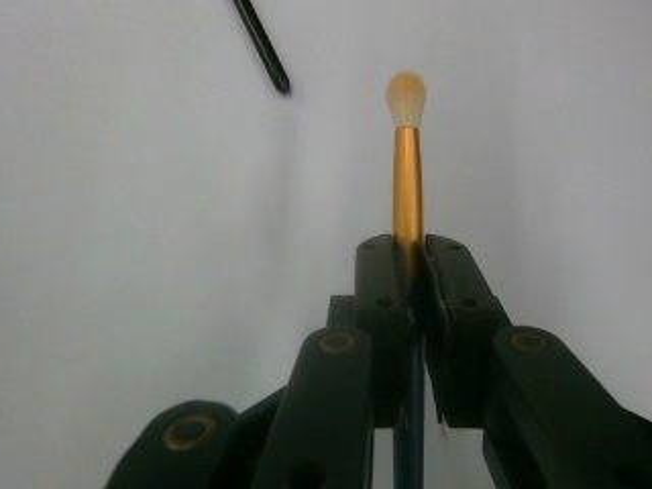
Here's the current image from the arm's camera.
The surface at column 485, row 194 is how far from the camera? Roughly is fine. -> 16cm.
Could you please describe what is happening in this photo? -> A dark gripper is holding a slender brush with pale bristles, a gold-coloured metal section and a dark handle. A thin black stick-like object enters from the top edge, to the left of the brush. The background is a plain, pale surface.
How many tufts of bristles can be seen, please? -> There is one tuft of bristles.
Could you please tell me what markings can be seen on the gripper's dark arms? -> The gripper's arms have brass-coloured rings on them.
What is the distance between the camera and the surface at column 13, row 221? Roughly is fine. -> 14cm.
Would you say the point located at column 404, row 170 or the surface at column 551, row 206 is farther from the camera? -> The surface at column 551, row 206.
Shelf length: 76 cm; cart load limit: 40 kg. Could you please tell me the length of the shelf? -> 76 cm
